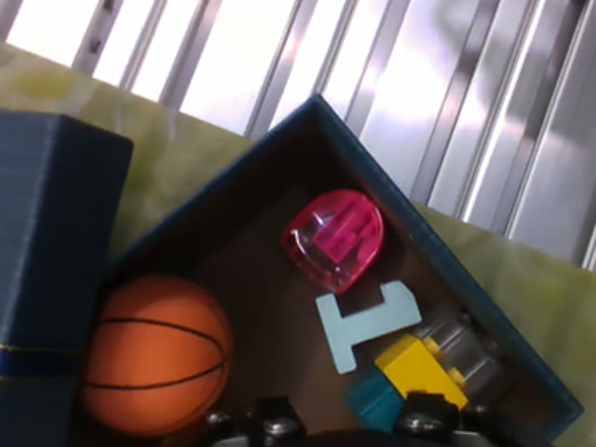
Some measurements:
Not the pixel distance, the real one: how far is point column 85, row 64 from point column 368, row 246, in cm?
14.8 cm

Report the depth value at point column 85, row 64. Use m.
0.327 m

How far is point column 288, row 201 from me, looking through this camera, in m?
0.319 m

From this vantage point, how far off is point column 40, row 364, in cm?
23.2 cm

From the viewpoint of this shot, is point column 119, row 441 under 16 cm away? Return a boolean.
false

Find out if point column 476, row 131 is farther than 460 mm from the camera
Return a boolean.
false

